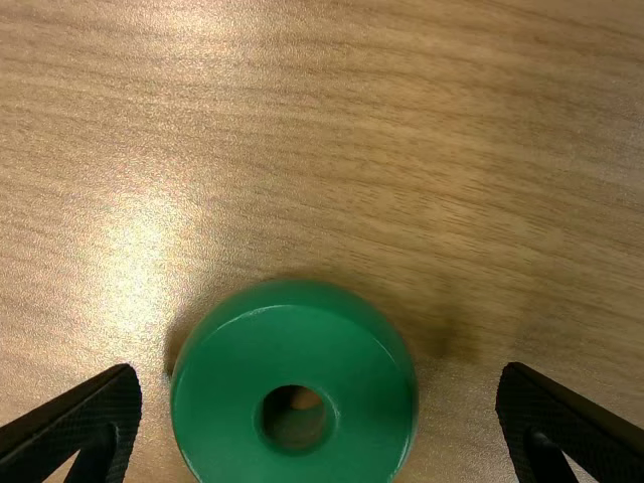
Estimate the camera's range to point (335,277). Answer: 10.0 centimeters
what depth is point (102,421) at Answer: 8.1 centimeters
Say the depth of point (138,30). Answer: 9.3 centimeters
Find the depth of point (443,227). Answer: 9.7 centimeters
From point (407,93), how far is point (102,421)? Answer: 10.0 centimeters
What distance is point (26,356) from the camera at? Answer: 10.6 centimeters
